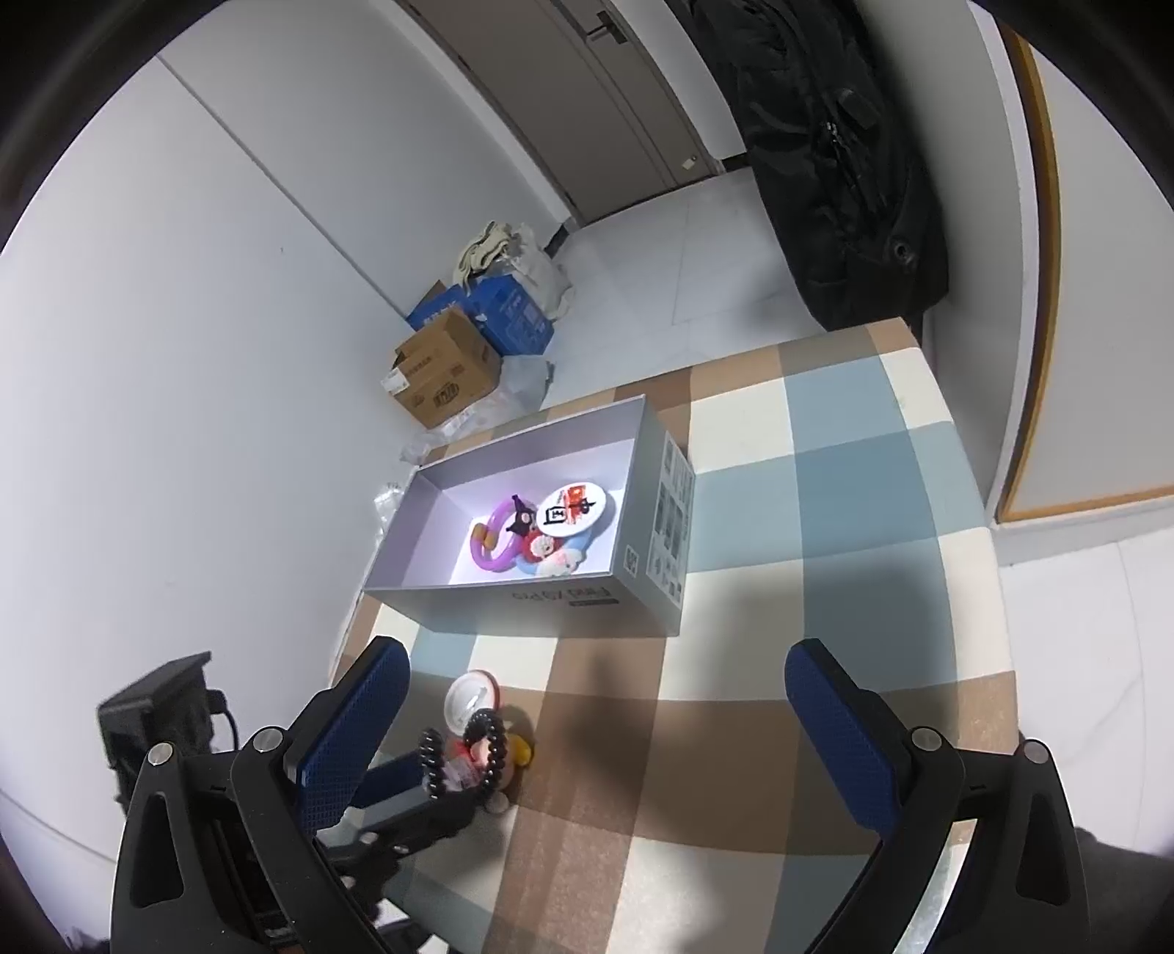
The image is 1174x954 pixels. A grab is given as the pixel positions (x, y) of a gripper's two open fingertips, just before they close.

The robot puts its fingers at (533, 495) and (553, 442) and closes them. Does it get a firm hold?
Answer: Yes

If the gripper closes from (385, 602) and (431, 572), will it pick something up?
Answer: Yes

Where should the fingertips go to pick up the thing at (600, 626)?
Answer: [[421, 646], [474, 578]]

